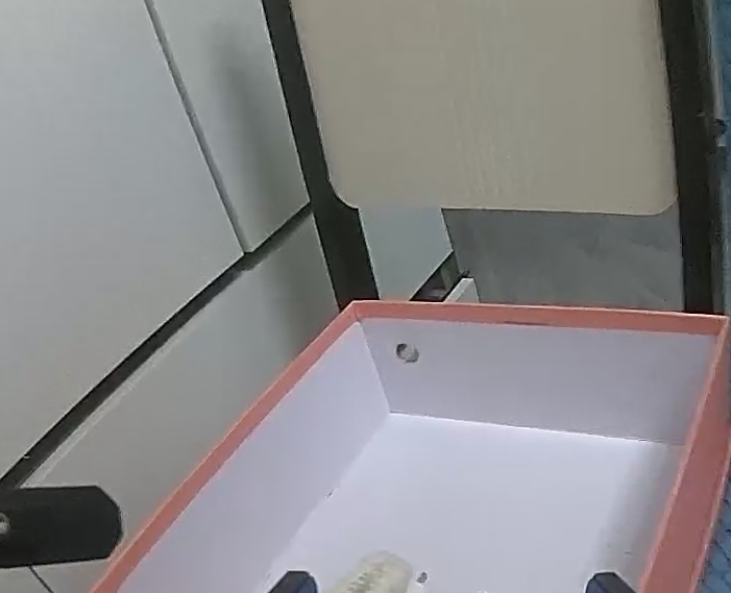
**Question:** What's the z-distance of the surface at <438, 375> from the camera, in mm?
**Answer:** About 633 mm from the camera.

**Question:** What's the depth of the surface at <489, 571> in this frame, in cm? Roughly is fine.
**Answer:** Somewhere near 49 cm.

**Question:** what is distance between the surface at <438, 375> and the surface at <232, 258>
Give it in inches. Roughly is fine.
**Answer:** Approximately 10 in.

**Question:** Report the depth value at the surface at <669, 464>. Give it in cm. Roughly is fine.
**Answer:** The camera is 53 cm from the surface at <669, 464>.

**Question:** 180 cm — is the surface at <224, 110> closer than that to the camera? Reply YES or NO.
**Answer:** YES

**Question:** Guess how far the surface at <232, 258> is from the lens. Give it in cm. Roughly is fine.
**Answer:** 76 cm, roughly.

